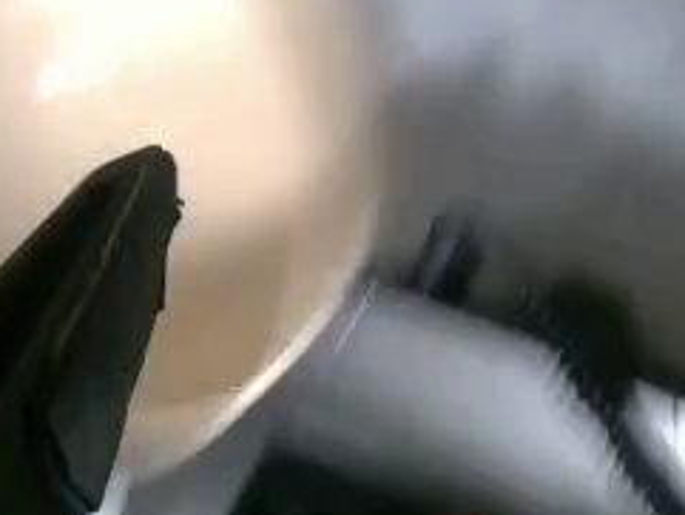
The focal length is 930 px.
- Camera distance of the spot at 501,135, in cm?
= 70
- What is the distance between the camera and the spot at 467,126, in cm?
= 71
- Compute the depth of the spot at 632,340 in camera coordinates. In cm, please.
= 67
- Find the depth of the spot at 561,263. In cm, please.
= 69
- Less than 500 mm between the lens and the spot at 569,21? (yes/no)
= no
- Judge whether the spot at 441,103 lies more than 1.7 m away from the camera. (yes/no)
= no
